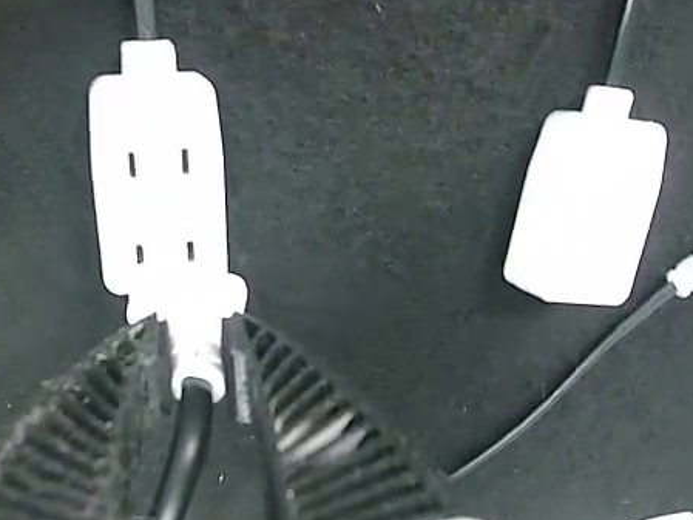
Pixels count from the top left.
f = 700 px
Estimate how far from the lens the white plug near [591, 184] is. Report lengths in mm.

184

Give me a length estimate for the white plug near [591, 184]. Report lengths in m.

0.059

